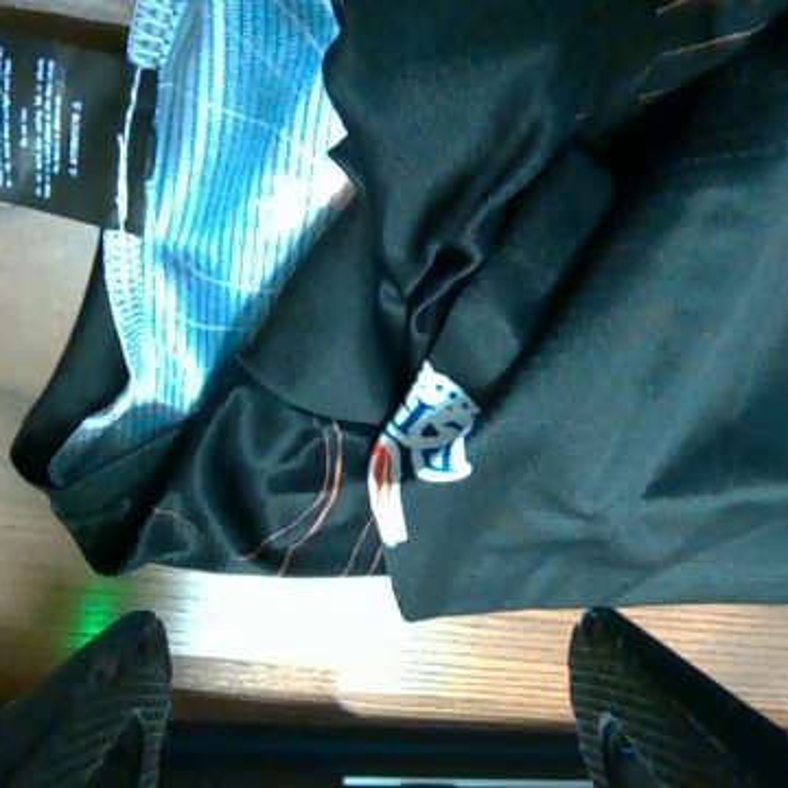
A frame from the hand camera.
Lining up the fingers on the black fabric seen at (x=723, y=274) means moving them 69 mm right and 33 mm up.
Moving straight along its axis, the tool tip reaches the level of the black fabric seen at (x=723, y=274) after 64 mm.
